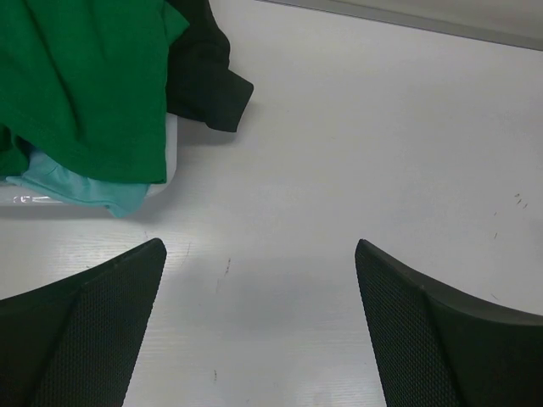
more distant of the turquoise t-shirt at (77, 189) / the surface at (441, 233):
The surface at (441, 233).
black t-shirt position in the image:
(208, 85)
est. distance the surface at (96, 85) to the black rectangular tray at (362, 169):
Not in the image.
